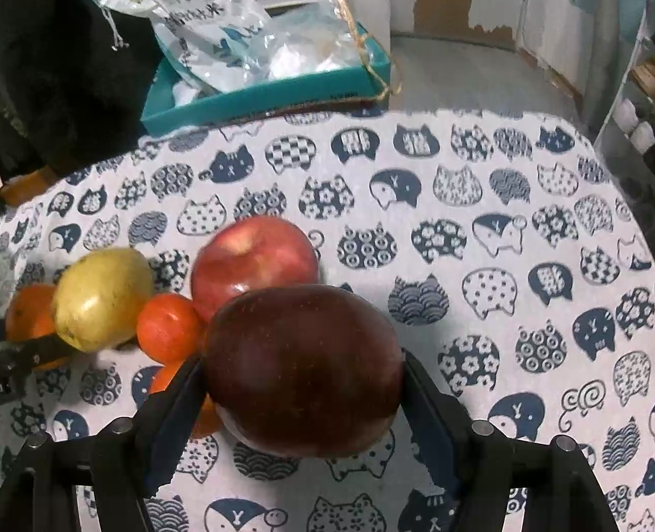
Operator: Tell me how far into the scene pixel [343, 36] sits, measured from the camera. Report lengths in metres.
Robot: Approx. 0.346 m.
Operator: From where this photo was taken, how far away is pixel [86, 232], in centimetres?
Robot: Approx. 23.5 cm.
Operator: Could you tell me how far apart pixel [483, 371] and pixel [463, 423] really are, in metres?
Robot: Approx. 0.113 m.
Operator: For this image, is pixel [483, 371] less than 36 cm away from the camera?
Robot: Yes.
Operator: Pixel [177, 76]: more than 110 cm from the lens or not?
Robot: No.
